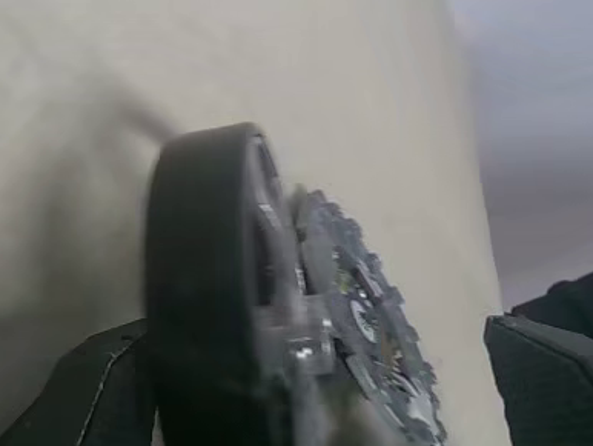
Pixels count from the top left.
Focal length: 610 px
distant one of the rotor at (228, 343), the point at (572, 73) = the point at (572, 73)
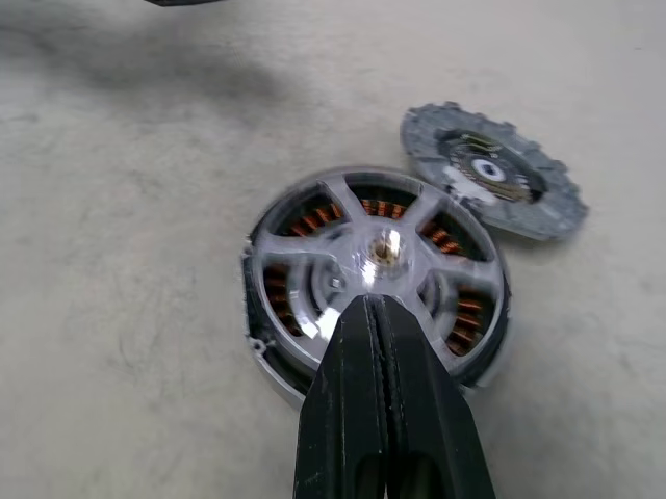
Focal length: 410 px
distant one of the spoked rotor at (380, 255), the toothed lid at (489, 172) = the toothed lid
